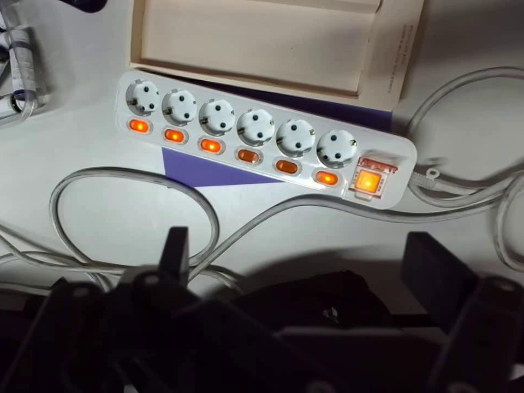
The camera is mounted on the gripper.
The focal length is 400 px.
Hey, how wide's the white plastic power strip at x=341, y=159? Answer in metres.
roughly 0.072 metres
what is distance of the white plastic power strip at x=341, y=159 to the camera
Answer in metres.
roughly 0.415 metres
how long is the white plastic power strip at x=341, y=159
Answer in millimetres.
roughly 312 millimetres
